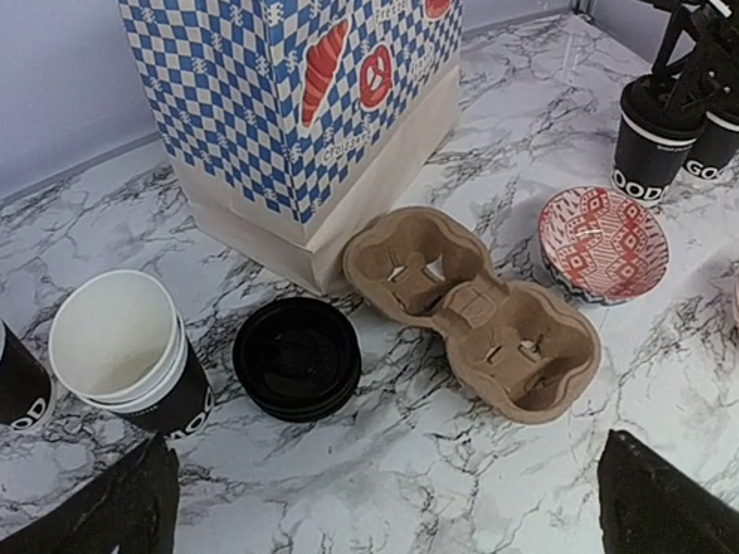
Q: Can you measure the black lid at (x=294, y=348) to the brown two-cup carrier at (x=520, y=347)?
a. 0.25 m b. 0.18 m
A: b. 0.18 m
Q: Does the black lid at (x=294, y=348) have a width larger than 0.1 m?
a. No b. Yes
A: a. No
